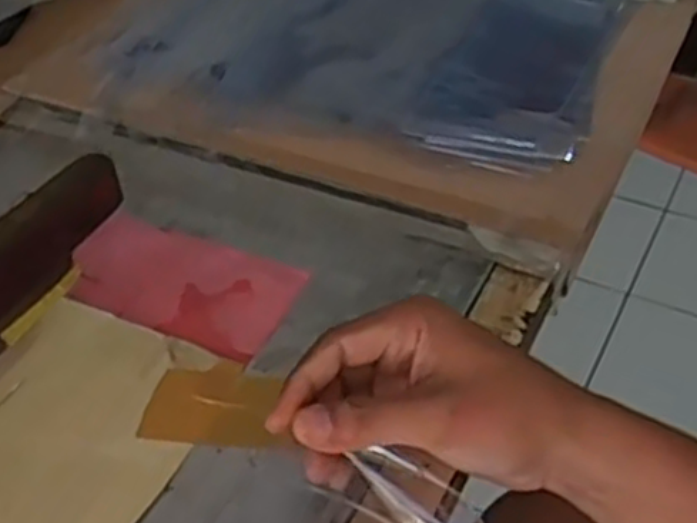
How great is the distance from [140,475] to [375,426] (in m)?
0.129

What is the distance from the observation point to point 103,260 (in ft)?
1.885

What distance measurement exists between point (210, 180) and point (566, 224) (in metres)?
0.240

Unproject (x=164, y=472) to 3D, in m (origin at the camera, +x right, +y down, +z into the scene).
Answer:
(-0.090, 0.103, 0.453)

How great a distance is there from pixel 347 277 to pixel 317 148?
5.11 inches

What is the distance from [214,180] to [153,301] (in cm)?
11.6

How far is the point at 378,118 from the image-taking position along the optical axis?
27.02 inches

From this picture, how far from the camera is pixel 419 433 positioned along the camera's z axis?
1.322 feet

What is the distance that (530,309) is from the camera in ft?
1.795

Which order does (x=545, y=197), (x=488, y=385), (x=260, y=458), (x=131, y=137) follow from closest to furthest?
(x=488, y=385), (x=260, y=458), (x=545, y=197), (x=131, y=137)

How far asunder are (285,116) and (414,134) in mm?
103

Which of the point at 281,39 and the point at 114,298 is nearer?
the point at 114,298

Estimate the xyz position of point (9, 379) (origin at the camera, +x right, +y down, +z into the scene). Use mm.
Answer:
(-184, 64, 495)

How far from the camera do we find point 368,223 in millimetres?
599

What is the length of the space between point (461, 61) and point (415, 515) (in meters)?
0.431

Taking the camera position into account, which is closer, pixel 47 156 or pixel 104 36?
pixel 47 156

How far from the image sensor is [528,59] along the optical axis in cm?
74.4

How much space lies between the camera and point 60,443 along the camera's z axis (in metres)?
0.464

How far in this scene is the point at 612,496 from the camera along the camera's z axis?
0.434 m

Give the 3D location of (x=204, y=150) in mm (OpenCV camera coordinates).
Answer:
(-106, -82, 673)

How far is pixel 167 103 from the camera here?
0.731 m

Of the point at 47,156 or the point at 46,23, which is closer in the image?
the point at 47,156

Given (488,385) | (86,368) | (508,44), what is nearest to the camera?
(488,385)
